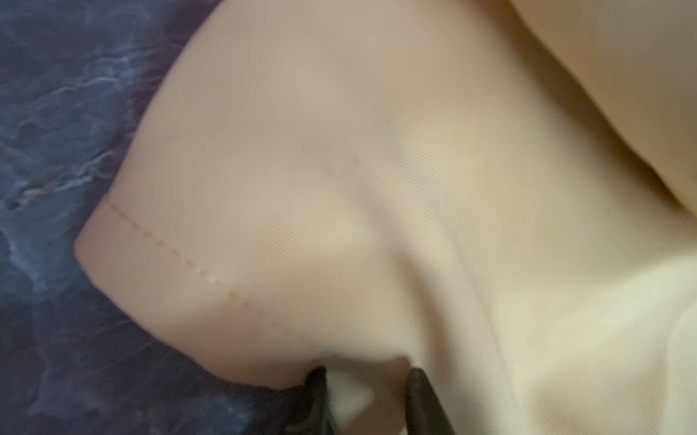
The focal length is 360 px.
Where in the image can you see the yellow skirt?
(414, 143)

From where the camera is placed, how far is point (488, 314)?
107 millimetres

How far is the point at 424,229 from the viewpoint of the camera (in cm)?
10.1

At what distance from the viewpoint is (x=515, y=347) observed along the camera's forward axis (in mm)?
110

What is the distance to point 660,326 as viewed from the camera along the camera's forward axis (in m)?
0.122

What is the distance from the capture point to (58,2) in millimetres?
96

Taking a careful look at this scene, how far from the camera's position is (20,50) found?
0.093m

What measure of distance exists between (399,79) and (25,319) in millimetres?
106

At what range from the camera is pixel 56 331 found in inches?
3.52

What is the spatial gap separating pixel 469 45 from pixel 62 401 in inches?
5.22

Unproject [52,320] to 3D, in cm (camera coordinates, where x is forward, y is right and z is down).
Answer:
(8.9, -6.7, 2.2)

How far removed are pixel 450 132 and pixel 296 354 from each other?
6.9 cm

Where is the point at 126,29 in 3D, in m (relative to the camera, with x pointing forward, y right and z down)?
(0.100, -0.061, -0.049)

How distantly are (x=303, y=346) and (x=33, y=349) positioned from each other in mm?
60

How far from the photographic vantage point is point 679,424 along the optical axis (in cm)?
11.9
